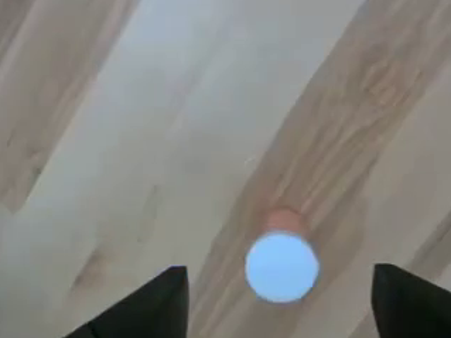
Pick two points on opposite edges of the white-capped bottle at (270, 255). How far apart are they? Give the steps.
Actual size ≈ 2.6 cm
Edges: (245, 255), (317, 255)
Size in pixels = 317 - 245 = 72 px
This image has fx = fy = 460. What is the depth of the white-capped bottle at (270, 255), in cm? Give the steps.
Distance from the camera = focal length · actual size / size in pixels = 460 · 2.6 / 72 = 16.6 cm
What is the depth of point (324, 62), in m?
0.21
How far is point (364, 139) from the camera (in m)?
0.21
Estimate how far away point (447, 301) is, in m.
0.08
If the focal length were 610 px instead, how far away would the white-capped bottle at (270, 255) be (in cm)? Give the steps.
Distance from the camera = focal length · actual size / size in pixels = 610 · 2.6 / 72 = 22.0 cm
